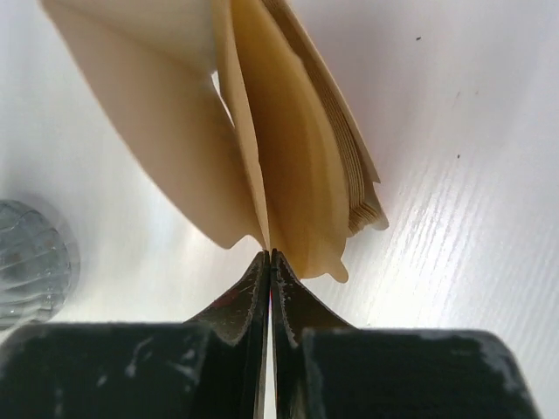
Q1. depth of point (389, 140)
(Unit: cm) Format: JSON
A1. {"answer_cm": 19.6}

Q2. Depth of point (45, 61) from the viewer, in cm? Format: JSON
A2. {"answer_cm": 24.9}

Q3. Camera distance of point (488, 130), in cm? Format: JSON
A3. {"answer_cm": 18.1}

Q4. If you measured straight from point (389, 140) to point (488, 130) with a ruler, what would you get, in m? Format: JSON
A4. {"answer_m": 0.051}

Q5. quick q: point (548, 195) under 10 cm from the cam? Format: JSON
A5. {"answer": false}

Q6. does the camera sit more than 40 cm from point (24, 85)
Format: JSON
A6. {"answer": false}

